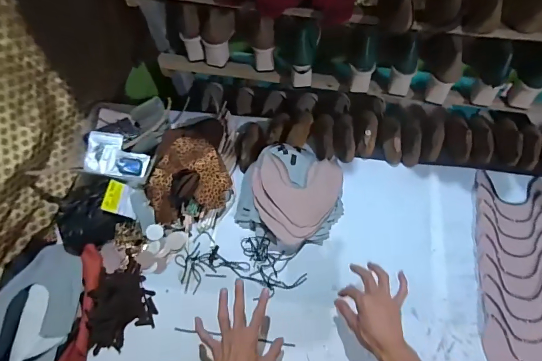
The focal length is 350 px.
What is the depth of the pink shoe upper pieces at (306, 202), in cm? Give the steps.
Opposite edges: (292, 148), (292, 247)
Actual size ≈ 22.3 cm
Apparent size = 247 - 148 = 99 px
Depth = focal length × actual size / apparent size = 350 × 22.3 / 99 = 78.8 cm
